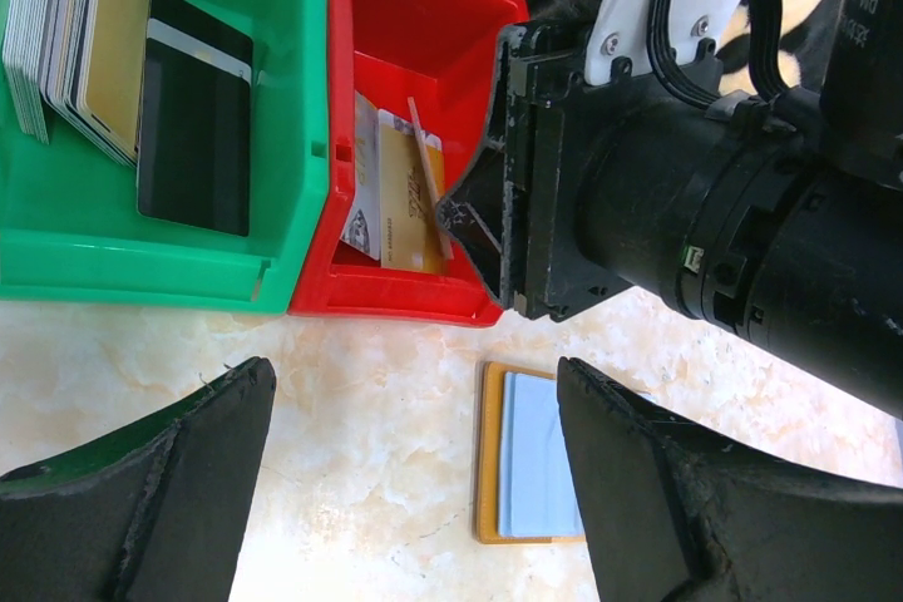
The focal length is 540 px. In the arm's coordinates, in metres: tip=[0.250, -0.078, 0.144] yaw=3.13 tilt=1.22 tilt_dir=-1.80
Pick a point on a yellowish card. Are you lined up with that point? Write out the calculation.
Yellowish card: at (410, 253)
Spot straight below the gripper: (272, 410)
Gap right in the picture ~ 0.068 m
Gap up in the picture ~ 0.089 m
Picture right, in the arm's axes = (cos(yaw), sin(yaw)) = (cos(3.13), sin(3.13)) = (-1.000, 0.012)
Picture up, in the arm's axes = (-sin(yaw), cos(yaw)) = (-0.012, -1.000)
Move = gap right * picture right + gap up * picture up = 0.068 * (-1.000, 0.012) + 0.089 * (-0.012, -1.000) = (-0.069, -0.088) m
Goal = tip + move = (0.250, -0.078) + (-0.069, -0.088) = (0.181, -0.166) m
Distance to move = sqrt((-0.069)**2 + (-0.088)**2) = 0.112 m
Lined up (within 0.02 m)? 0.112 >= 0.02, so no
